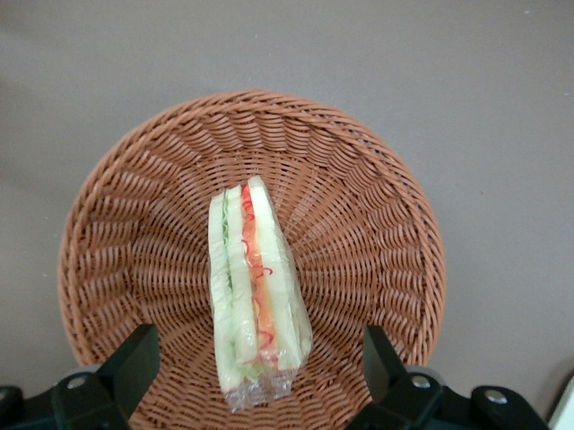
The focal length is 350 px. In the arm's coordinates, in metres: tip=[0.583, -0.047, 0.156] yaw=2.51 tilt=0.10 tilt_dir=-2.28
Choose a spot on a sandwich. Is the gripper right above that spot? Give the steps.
Sandwich: at (256, 278)
Going straight down, the gripper lands at: (267, 304)
Offset right in the picture ≈ -0.007 m
Offset up in the picture ≈ 0.013 m
Picture right, in the arm's axes = (cos(yaw), sin(yaw)) = (cos(2.51), sin(2.51)) = (-0.807, 0.590)
Picture up, in the arm's axes = (-sin(yaw), cos(yaw)) = (-0.590, -0.807)
Move = offset right * picture right + offset up * picture up = -0.007 * (-0.807, 0.590) + 0.013 * (-0.590, -0.807) = (-0.002, -0.015) m
Target = tip + move = (0.583, -0.047) + (-0.002, -0.015) = (0.581, -0.062) m
Distance to move = sqrt((-0.002)^2 + (-0.015)^2) = 0.015 m
Lined up (within 0.02 m)? 0.015 < 0.02, so yes
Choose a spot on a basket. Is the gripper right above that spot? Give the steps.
Basket: at (134, 224)
Going straight down, the gripper lands at: (267, 304)
Offset right in the picture ≈ -0.118 m
Offset up in the picture ≈ 0.040 m
Picture right, in the arm's axes = (cos(yaw), sin(yaw)) = (cos(2.51), sin(2.51)) = (-0.807, 0.590)
Picture up, in the arm's axes = (-sin(yaw), cos(yaw)) = (-0.590, -0.807)
Move = offset right * picture right + offset up * picture up = -0.118 * (-0.807, 0.590) + 0.040 * (-0.590, -0.807) = (0.072, -0.102) m
Target = tip + move = (0.583, -0.047) + (0.072, -0.102) = (0.655, -0.149) m
Distance to move = sqrt(0.072^2 + (-0.102)^2) = 0.125 m
Lined up (within 0.02 m)? 0.125 >= 0.02, so no
